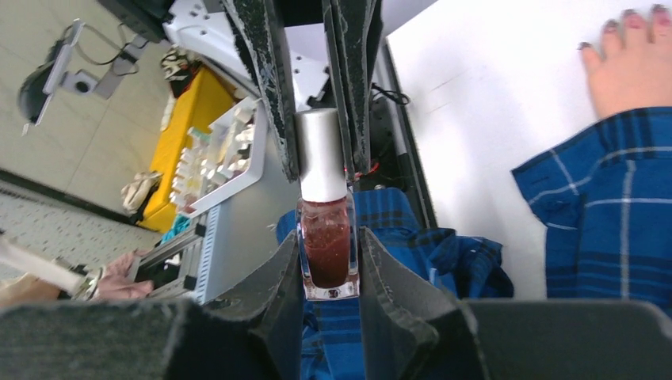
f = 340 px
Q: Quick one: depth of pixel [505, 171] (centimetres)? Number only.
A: 38.7
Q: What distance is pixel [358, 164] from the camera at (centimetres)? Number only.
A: 11.1
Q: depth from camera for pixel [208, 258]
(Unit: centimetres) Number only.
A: 70.7
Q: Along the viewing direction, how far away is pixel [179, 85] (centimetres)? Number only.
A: 301.0
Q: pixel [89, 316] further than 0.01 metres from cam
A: yep
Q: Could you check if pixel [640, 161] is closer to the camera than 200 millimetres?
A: nope
